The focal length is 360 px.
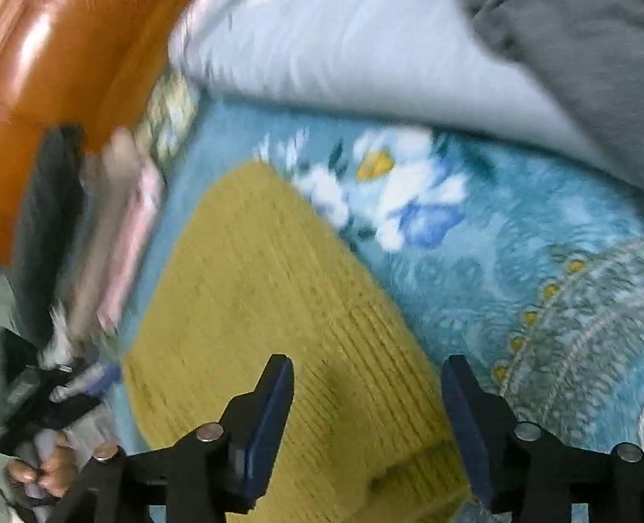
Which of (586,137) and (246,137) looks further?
(246,137)

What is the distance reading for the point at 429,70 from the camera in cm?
17.6

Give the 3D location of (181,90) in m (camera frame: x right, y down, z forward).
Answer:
(-0.289, -0.340, 0.634)

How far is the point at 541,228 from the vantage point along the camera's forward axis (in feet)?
0.488

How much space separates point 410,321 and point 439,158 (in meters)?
0.096

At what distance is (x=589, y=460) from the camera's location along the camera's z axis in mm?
56

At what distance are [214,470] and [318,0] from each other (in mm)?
336

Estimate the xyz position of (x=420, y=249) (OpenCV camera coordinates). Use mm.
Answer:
(55, -7, 197)

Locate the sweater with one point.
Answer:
(273,325)

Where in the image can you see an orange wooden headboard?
(60,42)

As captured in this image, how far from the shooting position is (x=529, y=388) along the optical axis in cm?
13.7

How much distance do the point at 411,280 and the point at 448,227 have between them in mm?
36

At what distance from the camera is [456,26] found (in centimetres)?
16.0

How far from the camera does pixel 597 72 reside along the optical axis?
0.334ft

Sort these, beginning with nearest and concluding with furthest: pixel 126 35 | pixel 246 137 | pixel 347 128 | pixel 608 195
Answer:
pixel 608 195 < pixel 347 128 < pixel 246 137 < pixel 126 35

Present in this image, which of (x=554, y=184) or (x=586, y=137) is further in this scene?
(x=554, y=184)

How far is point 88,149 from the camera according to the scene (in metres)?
0.820

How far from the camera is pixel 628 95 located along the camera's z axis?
0.093 meters

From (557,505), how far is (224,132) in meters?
0.465
